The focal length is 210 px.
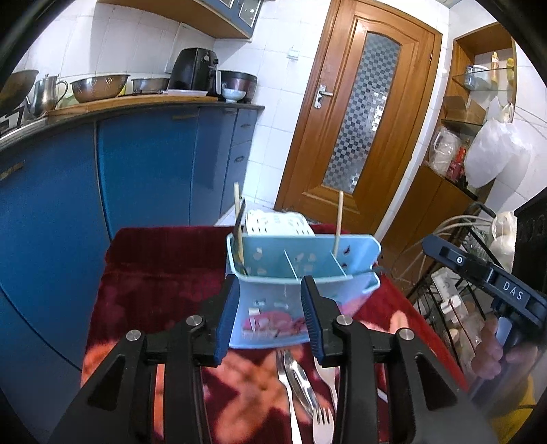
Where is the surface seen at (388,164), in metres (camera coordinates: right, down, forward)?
(0.846, -0.467, 1.321)

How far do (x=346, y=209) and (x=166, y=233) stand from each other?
144.8cm

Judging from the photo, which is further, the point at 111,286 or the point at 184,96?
the point at 184,96

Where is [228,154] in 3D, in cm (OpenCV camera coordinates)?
(-26.3, -43.2, 115.9)

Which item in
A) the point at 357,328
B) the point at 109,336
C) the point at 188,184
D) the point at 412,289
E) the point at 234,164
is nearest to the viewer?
the point at 357,328

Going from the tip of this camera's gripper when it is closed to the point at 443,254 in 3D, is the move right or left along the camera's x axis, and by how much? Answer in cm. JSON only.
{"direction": "right", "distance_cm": 14.2}

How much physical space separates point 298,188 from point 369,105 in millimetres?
841

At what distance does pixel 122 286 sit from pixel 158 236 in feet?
0.45

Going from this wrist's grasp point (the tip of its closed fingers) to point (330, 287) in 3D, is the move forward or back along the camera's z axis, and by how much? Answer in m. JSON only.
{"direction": "forward", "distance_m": 0.058}

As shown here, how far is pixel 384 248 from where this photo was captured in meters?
1.43

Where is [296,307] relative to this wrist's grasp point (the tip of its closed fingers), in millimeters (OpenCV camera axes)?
(23, 43, 65)

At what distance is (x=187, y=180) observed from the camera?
84.0 centimetres

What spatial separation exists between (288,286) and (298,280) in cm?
1.0

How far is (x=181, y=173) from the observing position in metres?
0.77

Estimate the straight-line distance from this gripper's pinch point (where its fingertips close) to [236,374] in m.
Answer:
0.16

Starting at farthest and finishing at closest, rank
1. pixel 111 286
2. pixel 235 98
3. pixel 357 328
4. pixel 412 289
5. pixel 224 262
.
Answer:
1. pixel 235 98
2. pixel 412 289
3. pixel 224 262
4. pixel 111 286
5. pixel 357 328

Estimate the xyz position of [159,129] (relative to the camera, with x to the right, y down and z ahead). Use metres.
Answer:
(-0.358, -0.310, 0.540)

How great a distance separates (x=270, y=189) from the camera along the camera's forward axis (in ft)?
5.50

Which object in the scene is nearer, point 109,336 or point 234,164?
point 109,336

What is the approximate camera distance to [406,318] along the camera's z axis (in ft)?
1.08

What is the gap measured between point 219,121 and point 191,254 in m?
0.79

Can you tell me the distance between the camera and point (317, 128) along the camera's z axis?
134.0 cm

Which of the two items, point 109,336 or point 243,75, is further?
point 243,75

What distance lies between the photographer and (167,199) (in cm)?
74.4

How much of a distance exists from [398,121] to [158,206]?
153.8 centimetres

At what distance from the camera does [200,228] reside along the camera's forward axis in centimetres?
42.4

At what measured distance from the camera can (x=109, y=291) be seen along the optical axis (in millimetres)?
239
